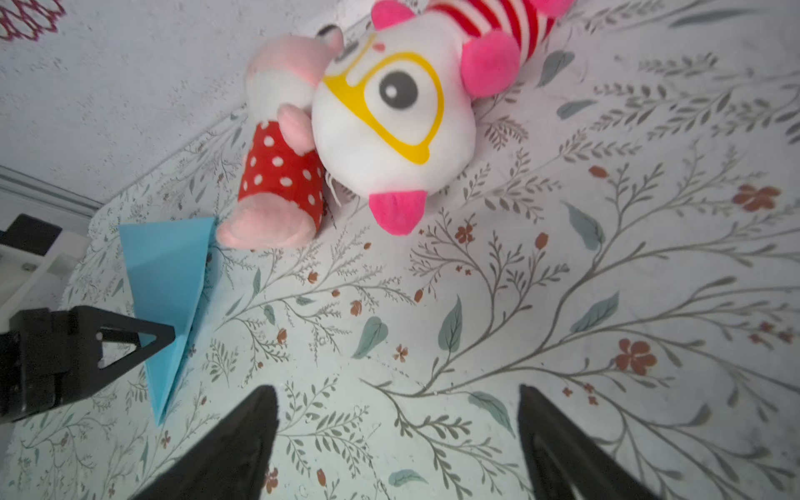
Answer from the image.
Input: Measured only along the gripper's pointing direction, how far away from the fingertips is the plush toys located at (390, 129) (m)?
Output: 0.106 m
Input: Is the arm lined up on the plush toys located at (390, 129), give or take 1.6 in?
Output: no
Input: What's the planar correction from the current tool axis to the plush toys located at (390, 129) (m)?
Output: left: 0.002 m; up: 0.070 m
